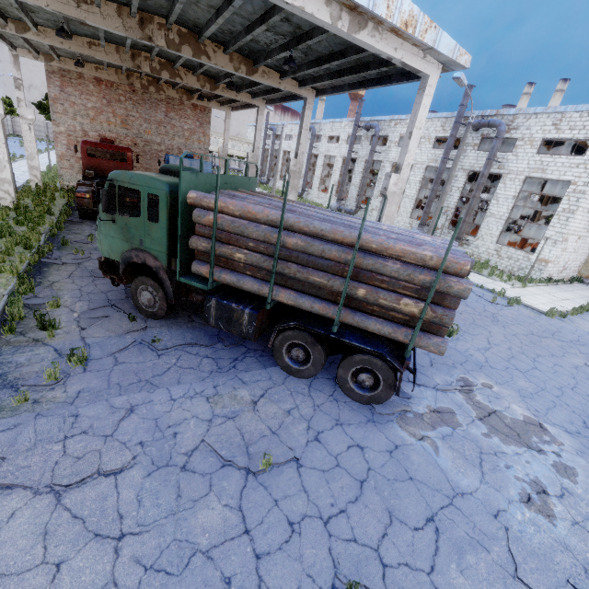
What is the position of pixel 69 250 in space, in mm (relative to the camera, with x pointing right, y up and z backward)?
(-8757, 1701, -11461)

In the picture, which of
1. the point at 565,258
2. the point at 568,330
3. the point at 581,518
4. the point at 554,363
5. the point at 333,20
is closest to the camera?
the point at 581,518

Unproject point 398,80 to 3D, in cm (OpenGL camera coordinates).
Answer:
(356, 729, -1004)

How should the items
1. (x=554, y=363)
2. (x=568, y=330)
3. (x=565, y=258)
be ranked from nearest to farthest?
1. (x=554, y=363)
2. (x=568, y=330)
3. (x=565, y=258)

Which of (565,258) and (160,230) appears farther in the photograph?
(565,258)

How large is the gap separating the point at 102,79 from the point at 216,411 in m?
25.4

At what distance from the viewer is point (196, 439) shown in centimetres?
502

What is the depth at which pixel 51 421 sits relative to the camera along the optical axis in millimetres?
4801

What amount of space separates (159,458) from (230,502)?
1.32 m

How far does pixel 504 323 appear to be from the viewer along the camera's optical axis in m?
12.7

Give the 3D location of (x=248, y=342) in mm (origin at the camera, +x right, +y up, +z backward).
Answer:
(-1251, -1300, -7926)

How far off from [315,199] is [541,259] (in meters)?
30.6

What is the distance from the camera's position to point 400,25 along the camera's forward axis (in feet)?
23.4

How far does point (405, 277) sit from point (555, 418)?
6.08 meters

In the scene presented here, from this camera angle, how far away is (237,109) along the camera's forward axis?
2302cm

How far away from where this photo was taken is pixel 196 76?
16453mm

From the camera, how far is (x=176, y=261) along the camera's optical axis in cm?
725

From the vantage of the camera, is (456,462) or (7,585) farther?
(456,462)

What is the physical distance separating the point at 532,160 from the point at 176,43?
2414 centimetres

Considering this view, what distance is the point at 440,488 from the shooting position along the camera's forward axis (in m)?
5.01

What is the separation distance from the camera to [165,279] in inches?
286

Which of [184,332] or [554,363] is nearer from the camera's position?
[184,332]

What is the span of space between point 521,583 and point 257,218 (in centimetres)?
679
